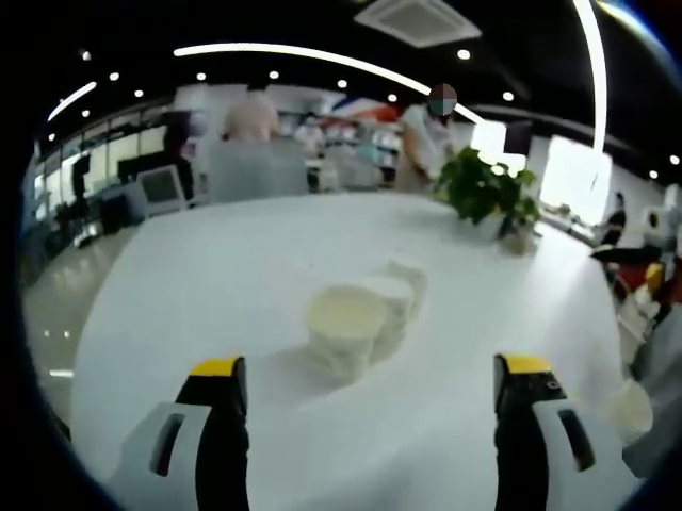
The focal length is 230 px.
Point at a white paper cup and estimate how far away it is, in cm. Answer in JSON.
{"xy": [346, 314], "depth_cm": 19.9}
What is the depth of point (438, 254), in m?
0.541
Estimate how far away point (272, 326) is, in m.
0.270
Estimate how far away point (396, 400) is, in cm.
20.0
